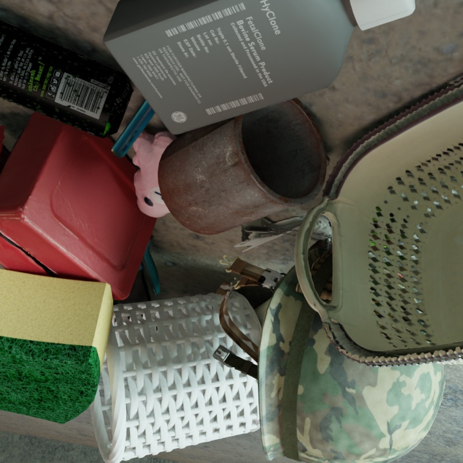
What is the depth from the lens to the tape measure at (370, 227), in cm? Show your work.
Edge pixels: (330, 225), (408, 234)
Real size parallel to the image plane ≈ 7.1 cm
Size in the image = √((408 - 330)² + (234 - 225)²) = 79 px
Focal length ≈ 590 px
Depth = focal length · real size / size in the image = 590 · 7.1 / 79 = 53.0 cm
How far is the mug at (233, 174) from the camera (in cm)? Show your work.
Edge pixels: (161, 195), (324, 145)
Real size parallel to the image plane ≈ 13.6 cm
Size in the image = √((324 - 161)² + (195 - 145)²) = 170 px
Depth = focal length · real size / size in the image = 590 · 13.6 / 170 = 47.2 cm
